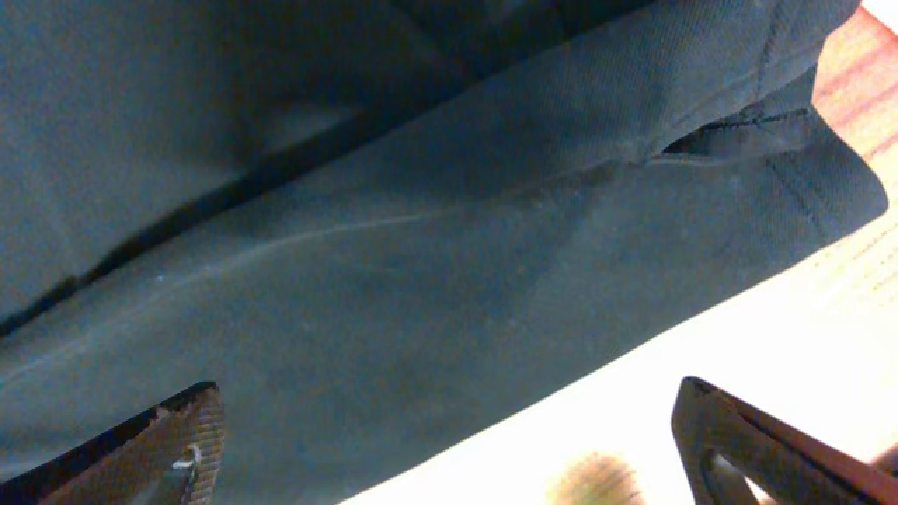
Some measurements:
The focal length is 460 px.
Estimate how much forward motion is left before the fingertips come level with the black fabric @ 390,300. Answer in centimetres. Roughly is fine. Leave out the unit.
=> 7
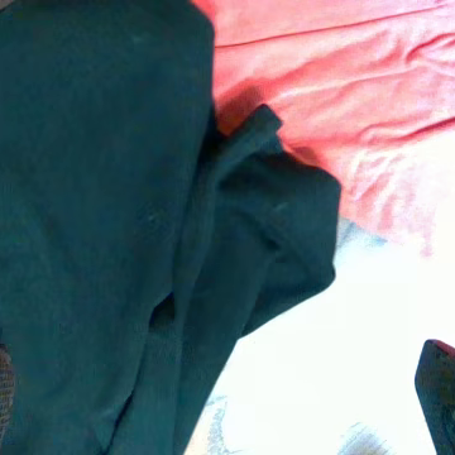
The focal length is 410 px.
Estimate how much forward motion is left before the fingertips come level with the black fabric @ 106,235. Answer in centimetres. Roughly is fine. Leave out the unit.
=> 21
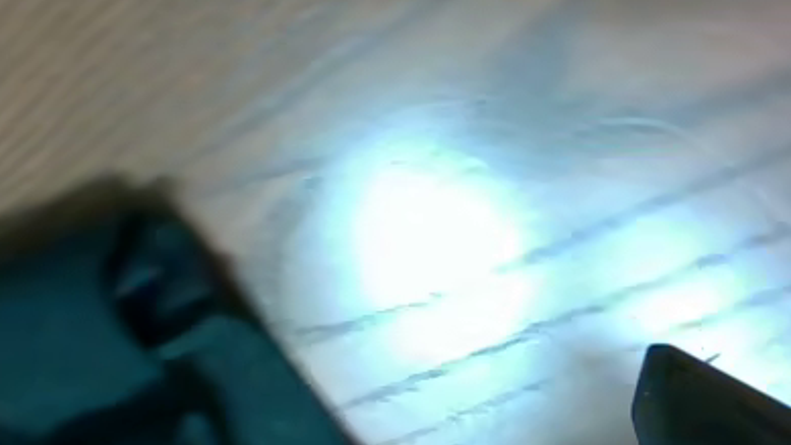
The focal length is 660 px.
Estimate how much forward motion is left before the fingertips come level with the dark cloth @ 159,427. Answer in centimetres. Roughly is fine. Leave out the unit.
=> 7
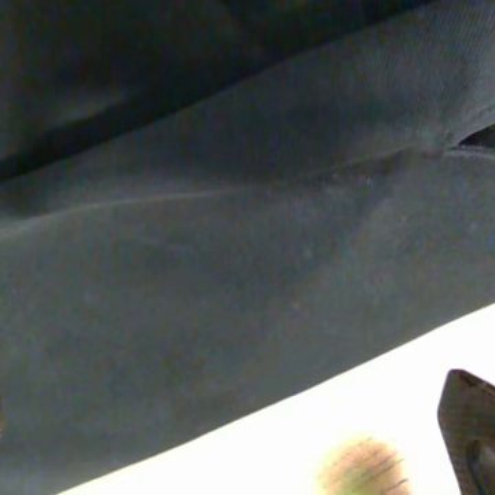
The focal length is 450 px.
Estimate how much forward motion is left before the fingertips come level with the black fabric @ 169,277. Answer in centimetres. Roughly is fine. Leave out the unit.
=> 7
